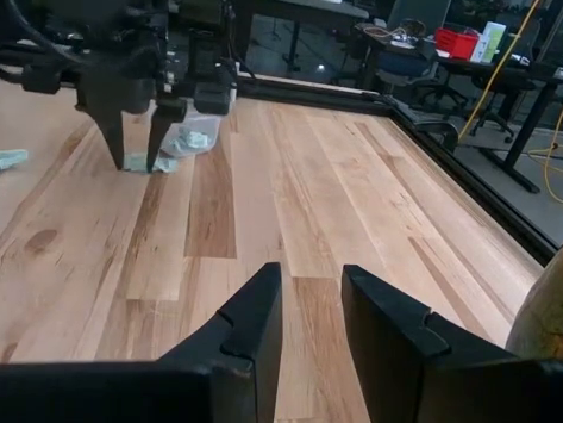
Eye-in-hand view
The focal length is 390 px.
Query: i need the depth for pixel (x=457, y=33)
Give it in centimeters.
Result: 255.7 cm
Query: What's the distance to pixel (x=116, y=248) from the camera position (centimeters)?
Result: 30.7 cm
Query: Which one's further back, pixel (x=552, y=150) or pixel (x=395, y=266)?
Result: pixel (x=552, y=150)
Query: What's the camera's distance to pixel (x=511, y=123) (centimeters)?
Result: 387.0 cm
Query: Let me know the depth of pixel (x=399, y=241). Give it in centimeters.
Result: 39.3 cm
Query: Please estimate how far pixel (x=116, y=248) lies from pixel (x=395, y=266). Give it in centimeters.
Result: 24.4 cm
